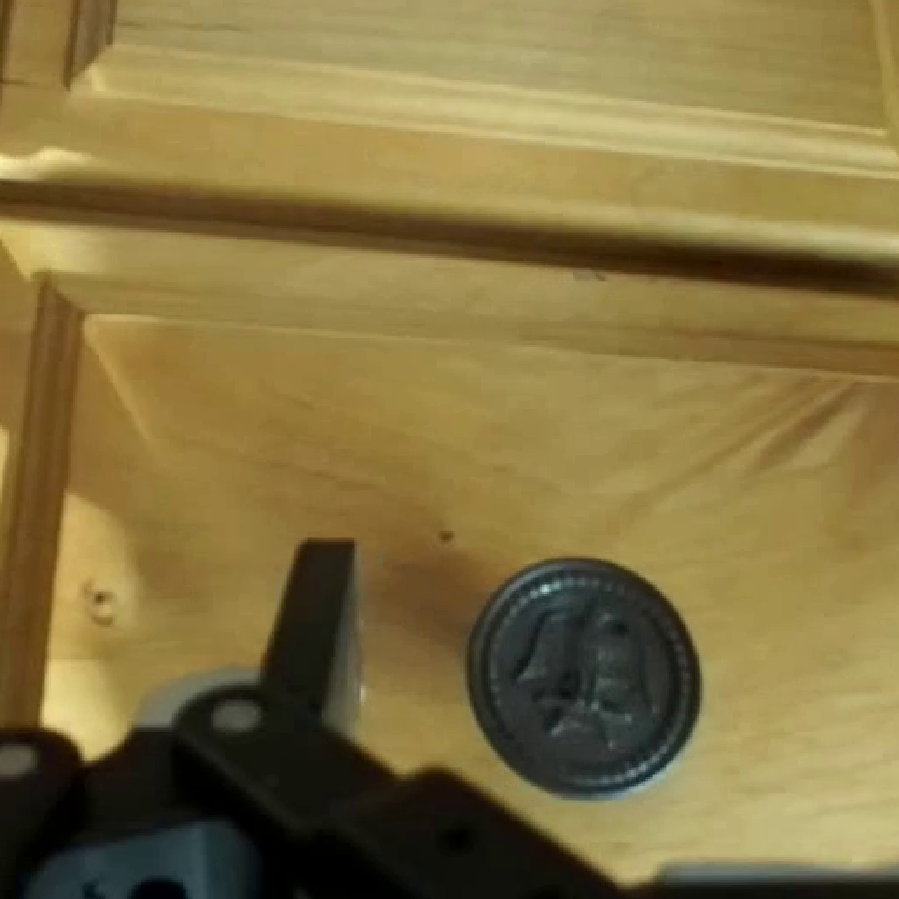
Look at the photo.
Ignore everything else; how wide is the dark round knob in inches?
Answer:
1.2
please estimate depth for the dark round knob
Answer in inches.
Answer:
6.4
